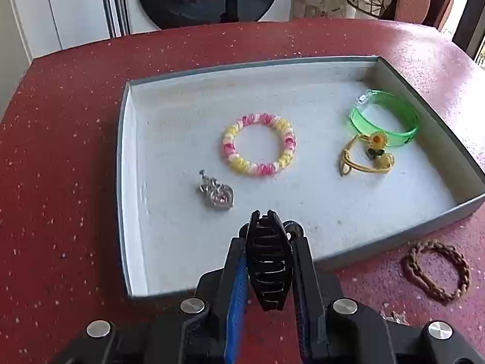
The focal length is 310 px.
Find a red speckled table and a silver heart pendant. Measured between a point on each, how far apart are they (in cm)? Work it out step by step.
Red speckled table: at (42, 176), depth ≈ 23.4 cm
Silver heart pendant: at (217, 194), depth ≈ 23.1 cm
Gap across the image ≈ 17.5 cm
Depth gap = 23.4 - 23.1 = 0.3 cm
Total distance = sqrt(gap across the image^2 + depth gap^2) = sqrt(17.5^2 + 0.3^2) = 17.5 cm
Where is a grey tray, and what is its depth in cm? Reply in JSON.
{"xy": [127, 186], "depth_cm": 21.1}
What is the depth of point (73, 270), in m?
0.184
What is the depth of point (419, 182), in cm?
25.7
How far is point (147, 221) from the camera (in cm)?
21.5
